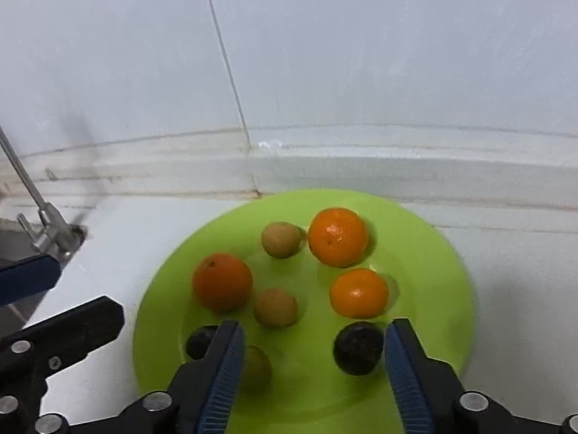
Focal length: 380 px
<question>Compared with 7.3cm, is the small orange fruit located at (338, 234) narrower?</question>
<answer>Yes</answer>
<question>With respect to the image's vertical axis, is the green plate located at (317, 419) displaced down or up from the orange oval fruit located at (358, 296)?</question>
<answer>Down</answer>
<question>camera frame: the location of the small orange fruit located at (338, 234) relative to the green plate located at (317, 419), as left/right, up/down, forward/back distances? A rough figure will do.</question>
<answer>Right: 1cm, up: 10cm and forward: 6cm</answer>
